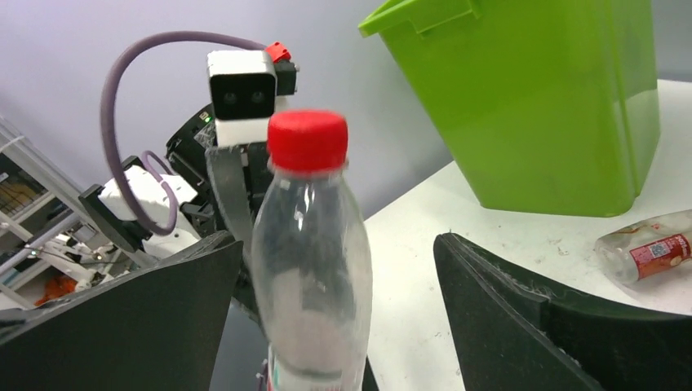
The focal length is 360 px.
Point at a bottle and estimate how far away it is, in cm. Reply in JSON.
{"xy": [645, 248], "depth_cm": 37.5}
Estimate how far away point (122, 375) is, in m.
0.072
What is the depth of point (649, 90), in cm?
48.0
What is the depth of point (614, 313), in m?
0.064
